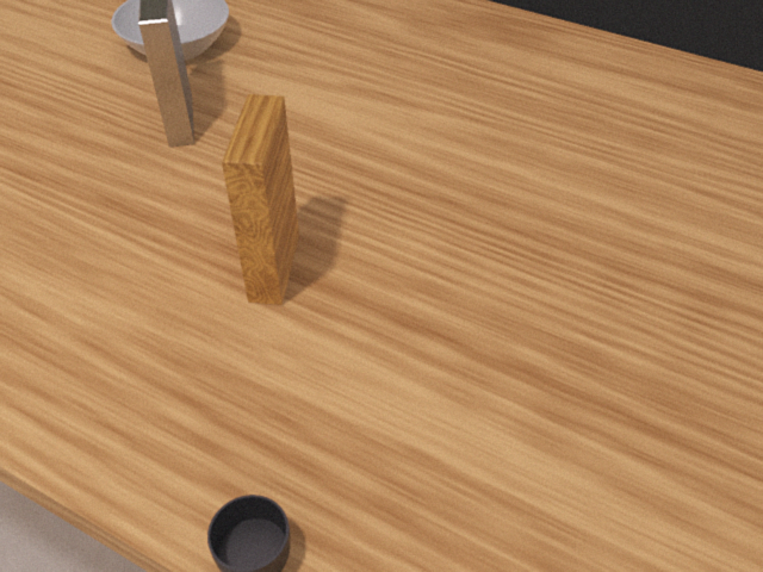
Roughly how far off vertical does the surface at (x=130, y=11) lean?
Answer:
Roughly 29 deg.
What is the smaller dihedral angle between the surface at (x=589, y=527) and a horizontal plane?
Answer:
Roughly 0 deg.
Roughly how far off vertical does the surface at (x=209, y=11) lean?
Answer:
Roughly 38 deg.
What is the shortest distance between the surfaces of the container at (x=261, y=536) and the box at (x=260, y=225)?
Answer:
Roughly 0.14m.
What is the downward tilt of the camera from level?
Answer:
Roughly 47 deg.
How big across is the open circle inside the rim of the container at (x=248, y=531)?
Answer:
Roughly 0.03m.
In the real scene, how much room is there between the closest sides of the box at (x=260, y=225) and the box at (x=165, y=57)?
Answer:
Roughly 0.12m.
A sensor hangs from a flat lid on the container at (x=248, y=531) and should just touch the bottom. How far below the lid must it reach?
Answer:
Roughly 0.02m.
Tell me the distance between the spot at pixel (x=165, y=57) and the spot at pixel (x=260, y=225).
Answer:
Roughly 0.18m.
